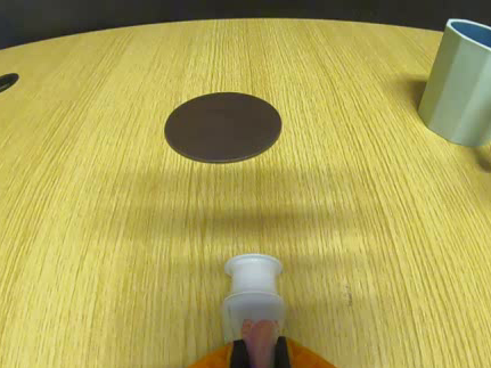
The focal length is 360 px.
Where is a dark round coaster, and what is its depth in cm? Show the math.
Location: (222, 127)
Endpoints: (164, 127), (280, 127)
Size in pixels = 280 - 164 = 116 px
Actual size ≈ 10.1 cm
Distance = focal length * actual size / size in pixels = 360 * 10.1 / 116 = 31.3 cm
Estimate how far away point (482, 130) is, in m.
0.28
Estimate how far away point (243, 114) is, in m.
0.31
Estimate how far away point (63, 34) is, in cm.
44.1
